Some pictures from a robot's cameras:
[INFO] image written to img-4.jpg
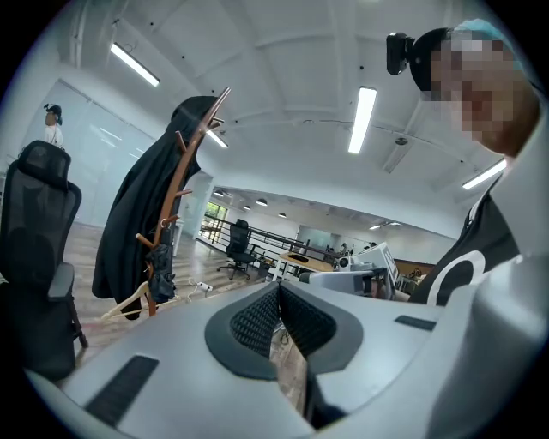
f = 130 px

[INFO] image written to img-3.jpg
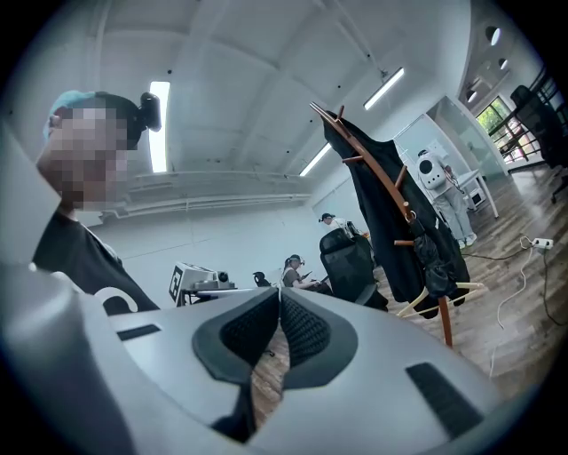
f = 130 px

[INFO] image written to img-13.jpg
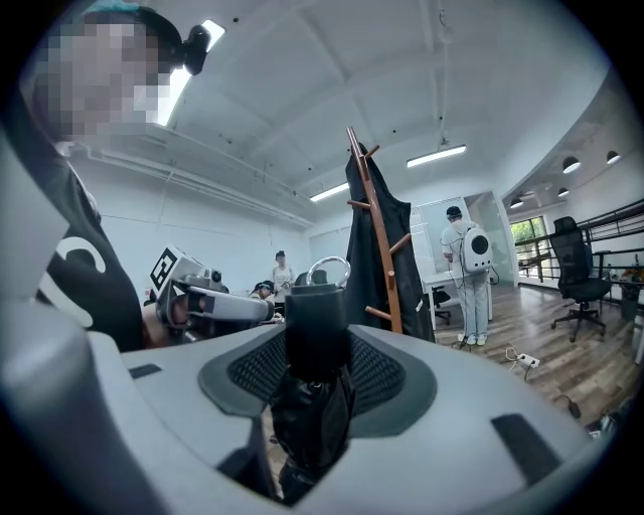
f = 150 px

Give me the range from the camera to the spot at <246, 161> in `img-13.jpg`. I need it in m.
2.8

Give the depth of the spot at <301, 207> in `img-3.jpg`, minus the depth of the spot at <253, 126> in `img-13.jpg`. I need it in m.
2.6

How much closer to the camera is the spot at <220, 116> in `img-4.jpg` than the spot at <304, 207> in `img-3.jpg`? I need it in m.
1.9

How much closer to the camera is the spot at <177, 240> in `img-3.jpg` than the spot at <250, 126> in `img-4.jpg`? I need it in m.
0.9

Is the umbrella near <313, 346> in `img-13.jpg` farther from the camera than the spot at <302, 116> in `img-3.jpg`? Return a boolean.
false

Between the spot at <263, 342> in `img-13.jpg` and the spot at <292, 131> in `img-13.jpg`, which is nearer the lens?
spot at <263, 342> in `img-13.jpg`

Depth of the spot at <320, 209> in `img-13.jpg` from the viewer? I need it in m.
4.6

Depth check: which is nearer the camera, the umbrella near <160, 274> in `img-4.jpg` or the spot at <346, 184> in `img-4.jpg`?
umbrella near <160, 274> in `img-4.jpg`

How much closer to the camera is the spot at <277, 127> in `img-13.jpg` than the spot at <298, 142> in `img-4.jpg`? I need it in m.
1.0

